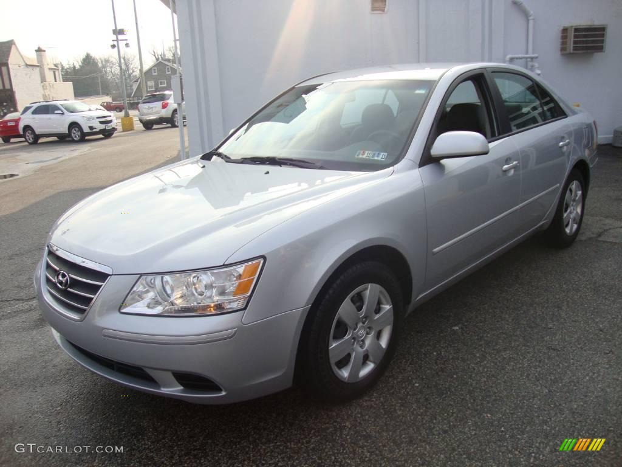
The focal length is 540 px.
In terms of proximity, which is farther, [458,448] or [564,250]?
[564,250]

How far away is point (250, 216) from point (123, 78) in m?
37.2

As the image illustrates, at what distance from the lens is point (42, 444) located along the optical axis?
2430 mm

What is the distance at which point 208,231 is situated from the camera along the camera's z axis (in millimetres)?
2238

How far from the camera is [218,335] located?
2.03m

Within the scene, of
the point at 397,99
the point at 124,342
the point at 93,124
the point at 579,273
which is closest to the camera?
the point at 124,342

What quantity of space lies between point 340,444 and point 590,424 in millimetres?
1098

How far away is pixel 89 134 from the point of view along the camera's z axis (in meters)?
21.4

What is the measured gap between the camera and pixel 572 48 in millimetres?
9078

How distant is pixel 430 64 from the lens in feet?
12.4

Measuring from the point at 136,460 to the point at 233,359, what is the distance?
2.21ft

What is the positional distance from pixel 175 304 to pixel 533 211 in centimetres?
276

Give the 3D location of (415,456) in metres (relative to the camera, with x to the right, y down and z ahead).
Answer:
(0.43, 0.92, 2.23)

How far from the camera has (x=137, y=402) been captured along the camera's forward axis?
2703 mm

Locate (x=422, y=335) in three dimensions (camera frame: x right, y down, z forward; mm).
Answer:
(673, 614, 3271)

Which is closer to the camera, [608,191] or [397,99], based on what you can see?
[397,99]

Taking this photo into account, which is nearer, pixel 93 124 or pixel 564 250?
pixel 564 250

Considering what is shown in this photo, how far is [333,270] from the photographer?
2.29 metres

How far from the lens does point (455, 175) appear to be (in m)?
3.00

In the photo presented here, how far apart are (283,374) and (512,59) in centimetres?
832

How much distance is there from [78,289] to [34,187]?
8.94 m

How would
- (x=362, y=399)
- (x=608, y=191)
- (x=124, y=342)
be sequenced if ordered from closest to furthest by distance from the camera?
1. (x=124, y=342)
2. (x=362, y=399)
3. (x=608, y=191)

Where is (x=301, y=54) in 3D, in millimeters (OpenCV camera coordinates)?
(-148, -2803, 8492)
